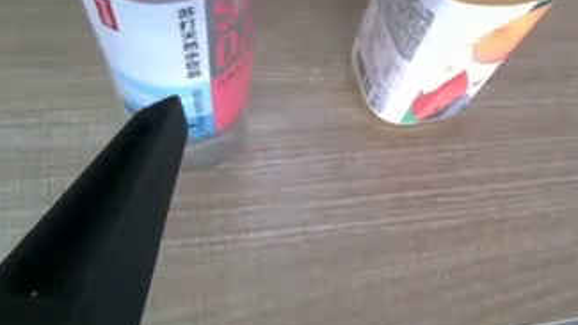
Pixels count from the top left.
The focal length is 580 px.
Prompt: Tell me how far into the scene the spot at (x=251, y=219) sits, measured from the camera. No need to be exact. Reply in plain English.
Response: The estimated depth of the spot at (x=251, y=219) from the camera is 30 cm.

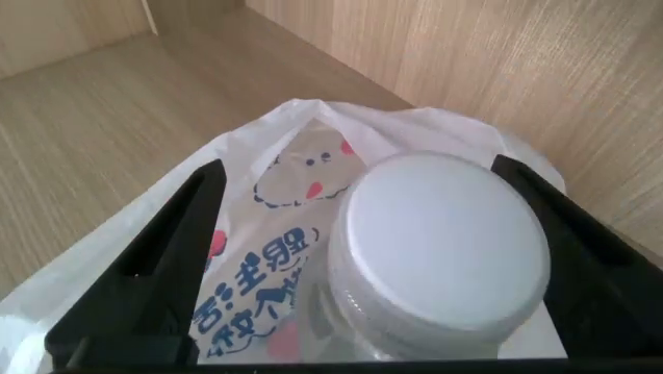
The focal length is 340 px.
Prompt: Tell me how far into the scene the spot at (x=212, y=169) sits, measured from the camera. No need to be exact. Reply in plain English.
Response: The estimated depth of the spot at (x=212, y=169) from the camera is 11 cm.

